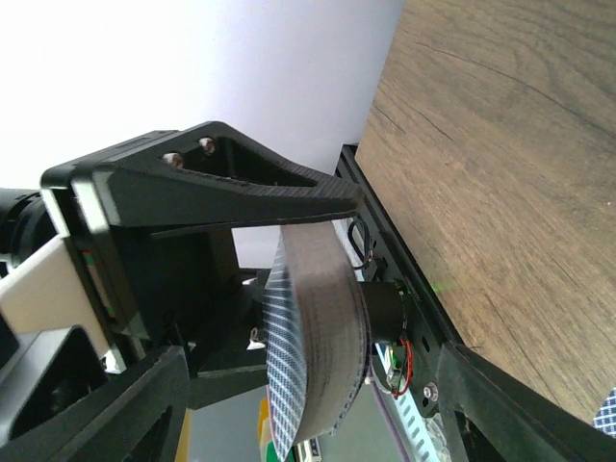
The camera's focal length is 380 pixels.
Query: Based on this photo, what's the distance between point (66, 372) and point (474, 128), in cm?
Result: 31.7 centimetres
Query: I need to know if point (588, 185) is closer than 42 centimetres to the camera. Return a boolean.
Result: true
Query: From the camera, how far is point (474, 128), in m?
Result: 0.310 metres
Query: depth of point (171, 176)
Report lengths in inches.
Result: 4.4 inches
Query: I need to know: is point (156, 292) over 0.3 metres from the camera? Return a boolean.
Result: false
